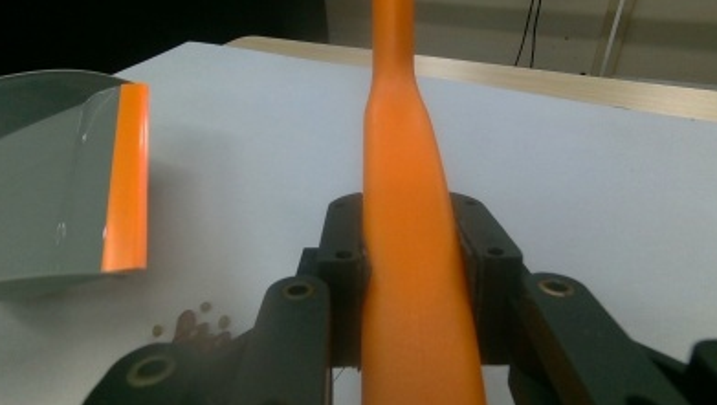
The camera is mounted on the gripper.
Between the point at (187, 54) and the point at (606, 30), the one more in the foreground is the point at (187, 54).
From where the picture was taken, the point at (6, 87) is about 0.27 m away.
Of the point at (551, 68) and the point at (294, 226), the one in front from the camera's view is the point at (294, 226).
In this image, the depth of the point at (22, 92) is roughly 0.27 m.
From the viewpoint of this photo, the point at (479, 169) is 0.26 m away.
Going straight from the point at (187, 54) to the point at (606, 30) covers 1.19 m.
